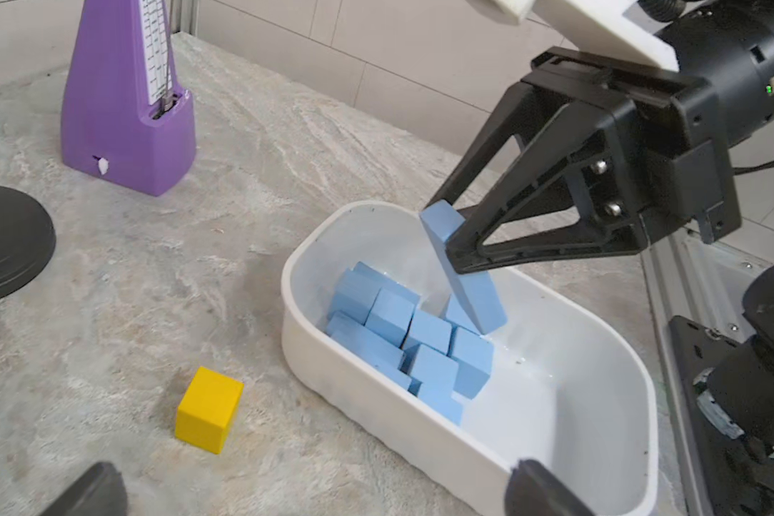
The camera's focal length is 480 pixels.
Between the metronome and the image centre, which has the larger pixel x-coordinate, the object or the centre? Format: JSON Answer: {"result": "the centre"}
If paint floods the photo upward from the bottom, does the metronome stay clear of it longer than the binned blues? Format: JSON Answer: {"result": "yes"}
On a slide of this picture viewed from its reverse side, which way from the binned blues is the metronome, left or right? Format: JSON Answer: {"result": "right"}
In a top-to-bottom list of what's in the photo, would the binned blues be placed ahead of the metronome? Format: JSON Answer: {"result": "no"}
